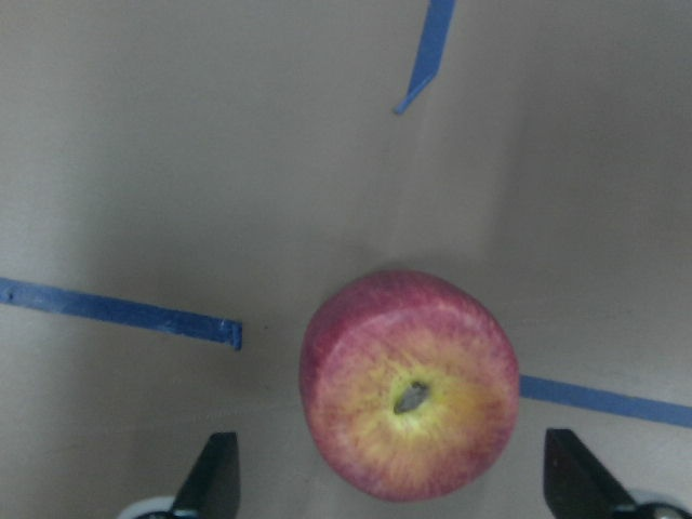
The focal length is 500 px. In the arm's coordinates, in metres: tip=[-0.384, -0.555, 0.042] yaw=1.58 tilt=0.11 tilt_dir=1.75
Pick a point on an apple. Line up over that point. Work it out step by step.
Apple: pixel (409, 372)
Going straight down, the gripper lands at: (387, 441)
Offset right in the image ≈ 0.004 m
Offset up in the image ≈ 0.026 m
Image right, in the arm's axes = (cos(yaw), sin(yaw)) = (cos(1.58), sin(1.58)) = (-0.009, 1.000)
Image up, in the arm's axes = (-sin(yaw), cos(yaw)) = (-1.000, -0.009)
Move = offset right · image right + offset up · image up = 0.004 · (-0.009, 1.000) + 0.026 · (-1.000, -0.009) = (-0.026, 0.004) m
Target = tip + move = (-0.384, -0.555) + (-0.026, 0.004) = (-0.410, -0.551) m
Distance to move = √((-0.026)² + 0.004²) = 0.026 m
Lined up before moving (within 0.02 m)? 0.026 ≥ 0.02, so no
